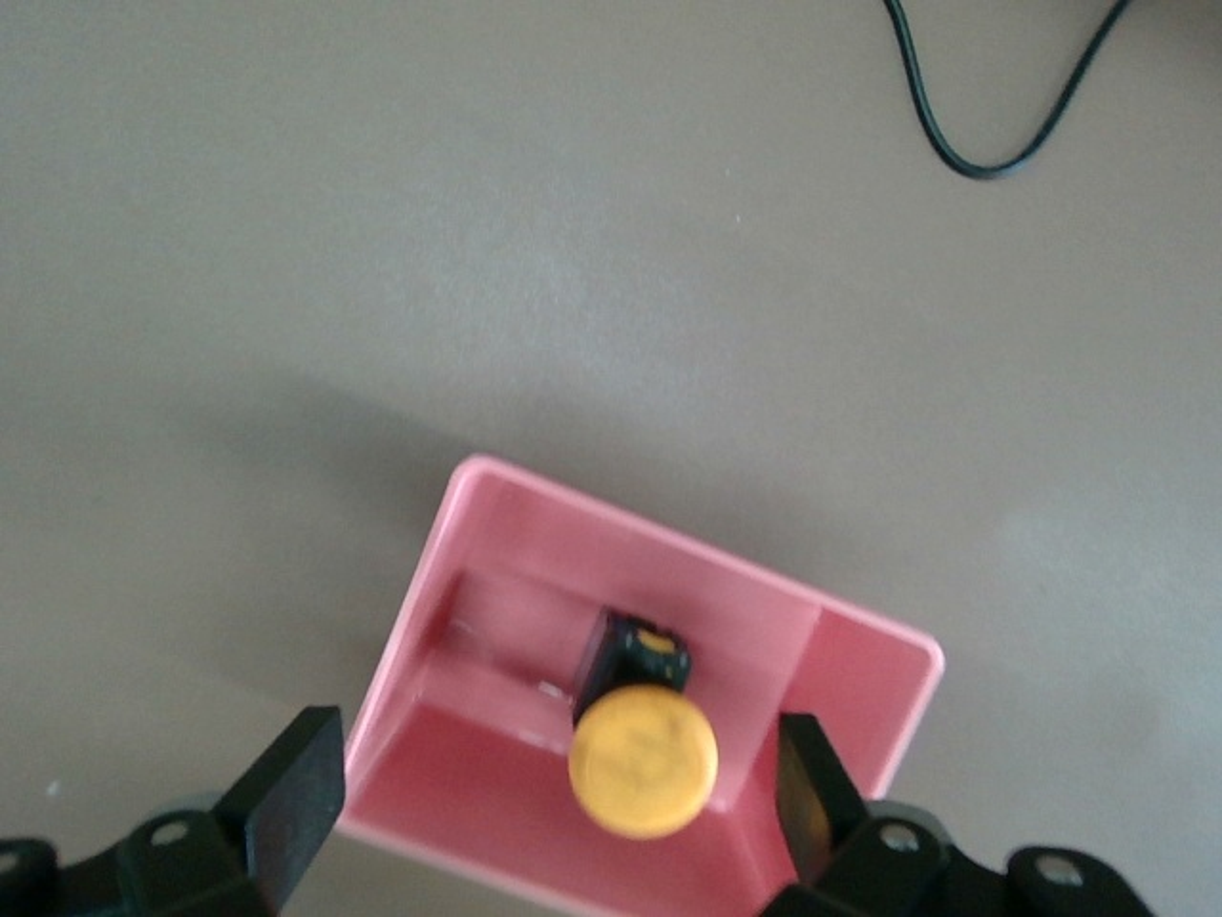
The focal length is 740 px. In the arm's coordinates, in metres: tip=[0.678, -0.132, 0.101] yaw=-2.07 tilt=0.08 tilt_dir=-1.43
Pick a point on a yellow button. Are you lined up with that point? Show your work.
Yellow button: at (646, 753)
Spot straight below the gripper: (564, 608)
Offset right in the picture ≈ 0.020 m
Offset up in the picture ≈ -0.018 m
Picture right, in the arm's axes = (cos(yaw), sin(yaw)) = (cos(-2.07), sin(-2.07)) = (-0.479, -0.878)
Picture up, in the arm's axes = (-sin(yaw), cos(yaw)) = (0.878, -0.479)
Move = offset right * picture right + offset up * picture up = 0.020 * (-0.479, -0.878) + (-0.018) * (0.878, -0.479) = (-0.025, -0.009) m
Goal = tip + move = (0.678, -0.132) + (-0.025, -0.009) = (0.653, -0.141) m
Length of the move = sqrt((-0.025)^2 + (-0.009)^2) = 0.027 m
Lined up (within 0.02 m)? 0.027 >= 0.02, so no
